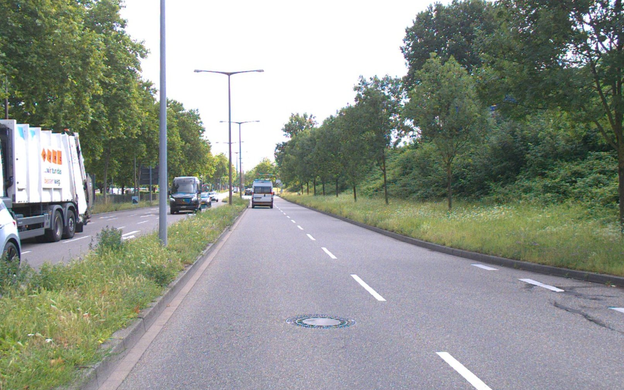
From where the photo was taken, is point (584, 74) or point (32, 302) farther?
point (584, 74)

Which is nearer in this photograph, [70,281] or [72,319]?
[72,319]

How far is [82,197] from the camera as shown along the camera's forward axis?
22.7 meters

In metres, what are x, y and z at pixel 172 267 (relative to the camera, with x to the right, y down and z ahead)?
(-2.26, 1.12, 10.10)

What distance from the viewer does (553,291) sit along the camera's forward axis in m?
10.4

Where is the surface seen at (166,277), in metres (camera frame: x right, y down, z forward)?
(-2.14, 1.15, 9.17)

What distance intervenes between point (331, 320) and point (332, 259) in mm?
7034

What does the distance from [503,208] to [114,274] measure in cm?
2043

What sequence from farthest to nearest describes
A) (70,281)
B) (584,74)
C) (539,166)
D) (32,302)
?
(539,166), (584,74), (70,281), (32,302)

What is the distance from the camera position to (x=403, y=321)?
303 inches

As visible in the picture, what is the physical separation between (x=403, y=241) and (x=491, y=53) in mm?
6617

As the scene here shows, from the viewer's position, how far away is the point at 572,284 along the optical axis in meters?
11.3

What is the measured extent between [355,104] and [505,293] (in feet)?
123

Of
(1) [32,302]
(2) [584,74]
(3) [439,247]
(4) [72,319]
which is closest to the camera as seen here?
(4) [72,319]

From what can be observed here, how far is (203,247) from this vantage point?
14.8 m

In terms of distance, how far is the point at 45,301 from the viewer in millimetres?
6932

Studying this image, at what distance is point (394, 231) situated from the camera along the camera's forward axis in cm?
2335

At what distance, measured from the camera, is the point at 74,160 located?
71.2 ft

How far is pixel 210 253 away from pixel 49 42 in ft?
60.6

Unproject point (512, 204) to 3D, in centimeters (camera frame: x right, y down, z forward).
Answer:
(799, 35, 2523)

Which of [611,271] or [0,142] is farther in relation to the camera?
[0,142]

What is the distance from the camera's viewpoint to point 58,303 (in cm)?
664

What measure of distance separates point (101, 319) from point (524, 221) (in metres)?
17.7
